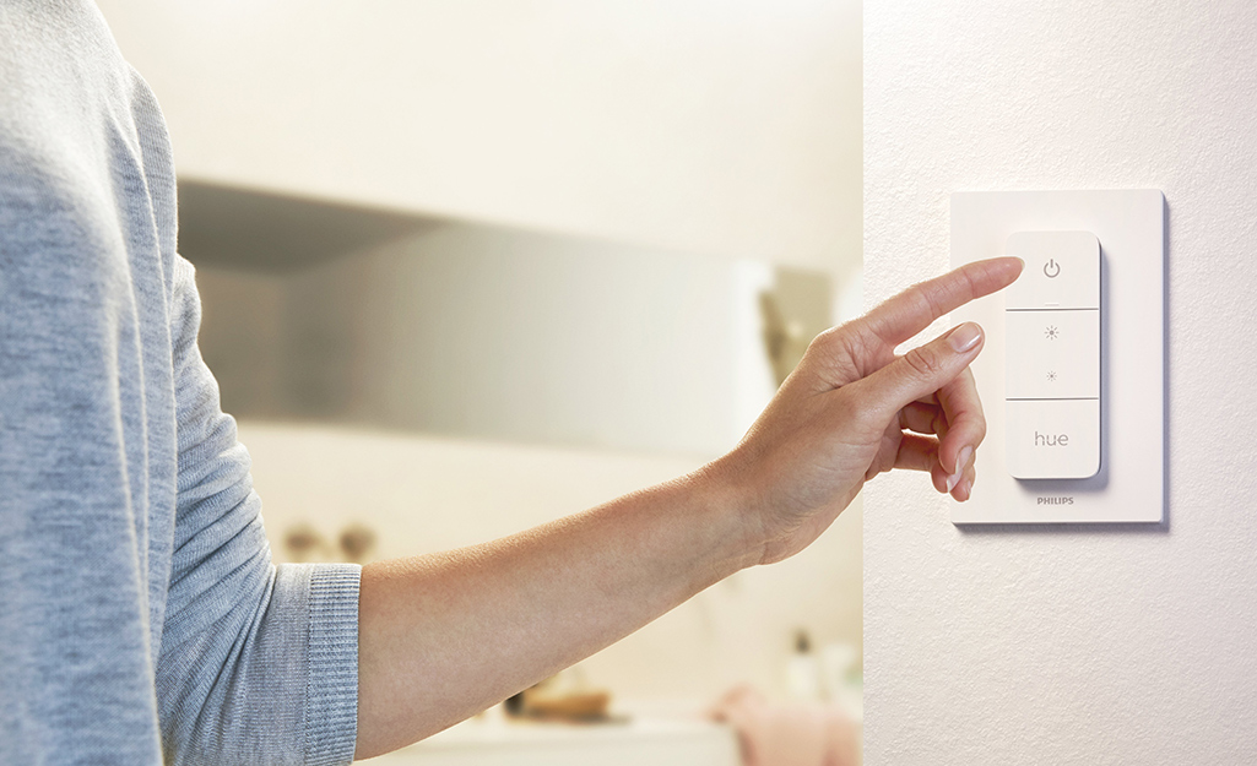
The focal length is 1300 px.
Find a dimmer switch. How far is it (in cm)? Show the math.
Position in the image: (1052, 357)
Opposite edges: (1050, 477), (1055, 232)
Span in pixels = √((1055 − 1050)² + (477 − 232)²) = 245 px
Real span ≈ 9.3 cm
Depth = focal length × real span / span in pixels = 1300 × 9.3 / 245 = 49.3 cm
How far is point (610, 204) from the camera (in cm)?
53.8
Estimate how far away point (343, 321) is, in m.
0.520
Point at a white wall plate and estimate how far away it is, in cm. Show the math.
Position in the image: (1117, 351)
Opposite edges: (1069, 193), (1083, 521)
Span in pixels = √((1083 − 1069)² + (521 − 193)²) = 328 px
Real span ≈ 12.5 cm
Depth = focal length × real span / span in pixels = 1300 × 12.5 / 328 = 49.5 cm
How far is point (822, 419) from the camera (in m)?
0.371
